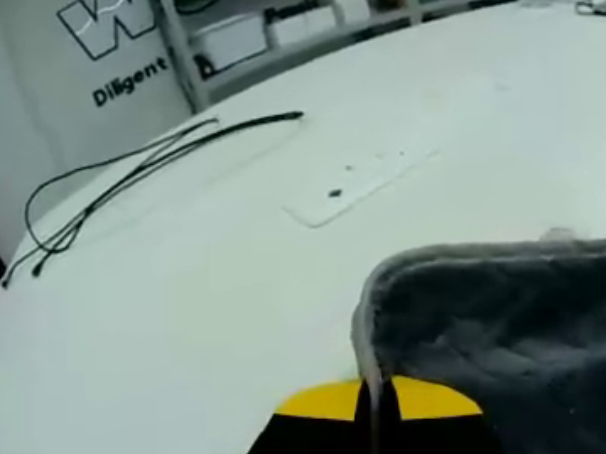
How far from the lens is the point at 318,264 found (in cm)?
20.3

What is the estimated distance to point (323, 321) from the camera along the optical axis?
0.168 m

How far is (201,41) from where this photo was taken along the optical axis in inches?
72.63

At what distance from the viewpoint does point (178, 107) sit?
2.257 meters

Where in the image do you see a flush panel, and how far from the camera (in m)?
[353,179], 0.266 m

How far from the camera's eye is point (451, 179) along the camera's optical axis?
22.1 centimetres

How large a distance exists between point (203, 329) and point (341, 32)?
2285 mm

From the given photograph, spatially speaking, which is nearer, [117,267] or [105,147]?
[117,267]

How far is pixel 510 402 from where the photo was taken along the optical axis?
0.093m

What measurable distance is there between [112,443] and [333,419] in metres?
0.149

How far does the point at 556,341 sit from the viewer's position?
0.101m

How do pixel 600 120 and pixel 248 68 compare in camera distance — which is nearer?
pixel 600 120

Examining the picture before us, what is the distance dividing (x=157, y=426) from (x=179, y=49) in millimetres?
1836

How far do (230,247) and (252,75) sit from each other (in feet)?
7.425

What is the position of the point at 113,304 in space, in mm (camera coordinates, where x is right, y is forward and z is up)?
(-153, 253, -60)

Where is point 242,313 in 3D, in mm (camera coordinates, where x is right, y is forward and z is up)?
(-35, 194, -47)

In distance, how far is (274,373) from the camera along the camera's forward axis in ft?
0.504

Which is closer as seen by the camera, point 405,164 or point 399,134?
point 405,164

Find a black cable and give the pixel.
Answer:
(149, 164)

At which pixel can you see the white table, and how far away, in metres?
(470, 137), 0.258 metres
